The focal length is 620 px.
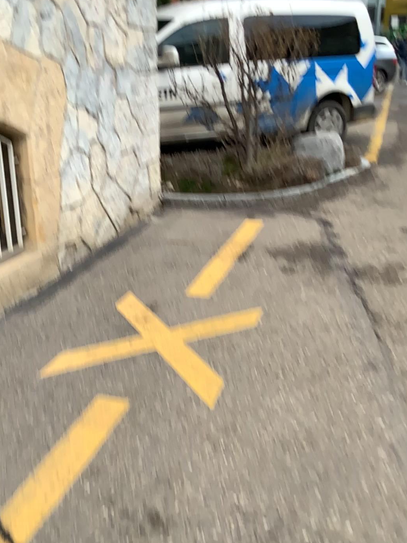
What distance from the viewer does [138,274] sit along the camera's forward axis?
406 centimetres

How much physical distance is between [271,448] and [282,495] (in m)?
0.26

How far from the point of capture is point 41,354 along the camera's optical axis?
2945 mm

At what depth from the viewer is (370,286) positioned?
12.8 ft

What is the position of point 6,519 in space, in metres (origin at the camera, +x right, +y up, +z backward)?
(-0.62, -0.78, -1.91)

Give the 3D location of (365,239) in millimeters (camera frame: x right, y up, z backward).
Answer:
(1240, 243, -4853)

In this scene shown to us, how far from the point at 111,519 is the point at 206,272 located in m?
2.35

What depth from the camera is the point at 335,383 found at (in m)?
2.76

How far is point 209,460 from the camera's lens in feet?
7.30

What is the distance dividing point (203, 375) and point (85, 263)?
1831 mm

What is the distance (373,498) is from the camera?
2051 millimetres

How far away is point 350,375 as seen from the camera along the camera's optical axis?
284 cm

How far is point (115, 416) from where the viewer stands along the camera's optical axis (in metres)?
2.47

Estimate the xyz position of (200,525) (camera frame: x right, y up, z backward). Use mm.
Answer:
(-10, -784, -1912)

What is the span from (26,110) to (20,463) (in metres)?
2.01

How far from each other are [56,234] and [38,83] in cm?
89

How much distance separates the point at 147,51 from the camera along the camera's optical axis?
4986 millimetres

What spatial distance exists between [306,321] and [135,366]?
1.04m
